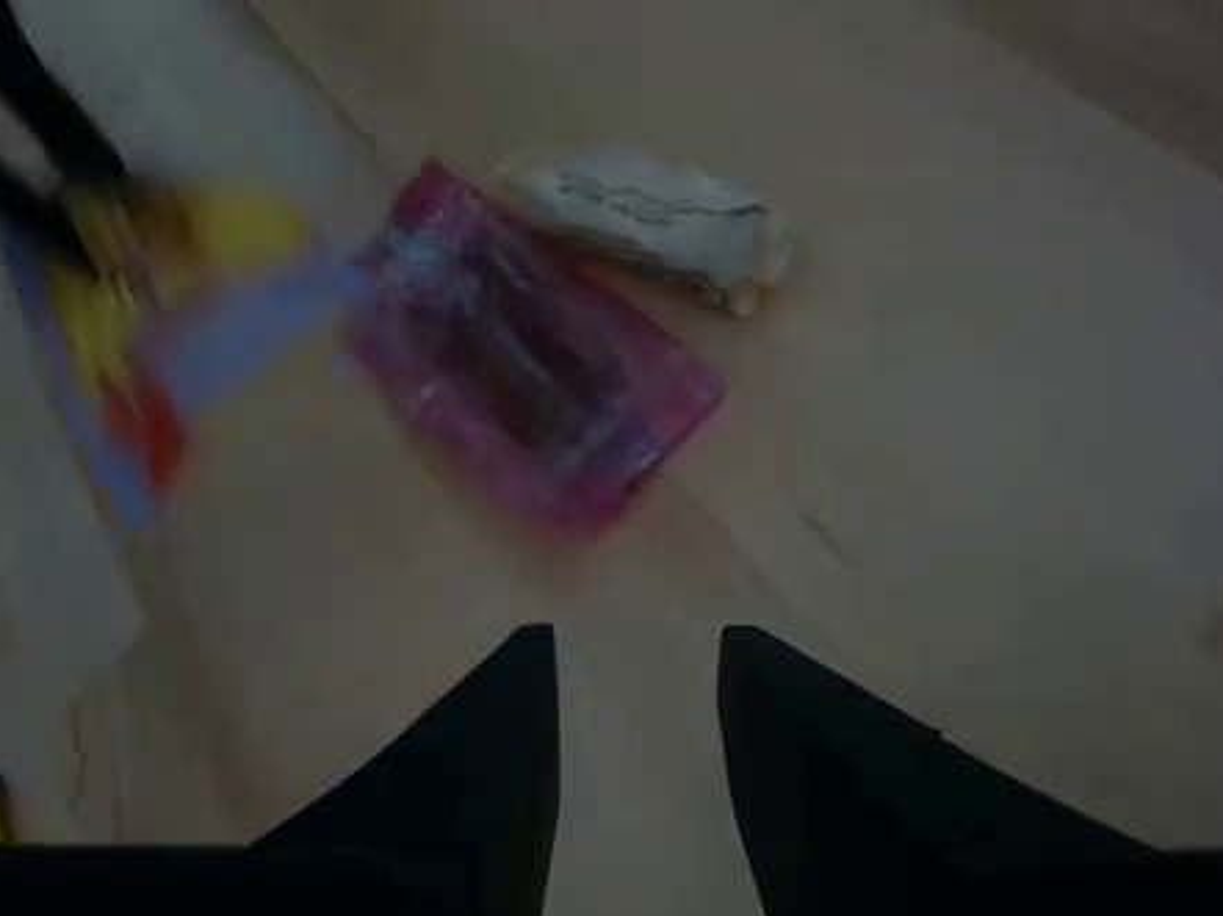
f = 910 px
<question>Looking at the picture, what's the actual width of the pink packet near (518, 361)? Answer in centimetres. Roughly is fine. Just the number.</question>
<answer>5</answer>
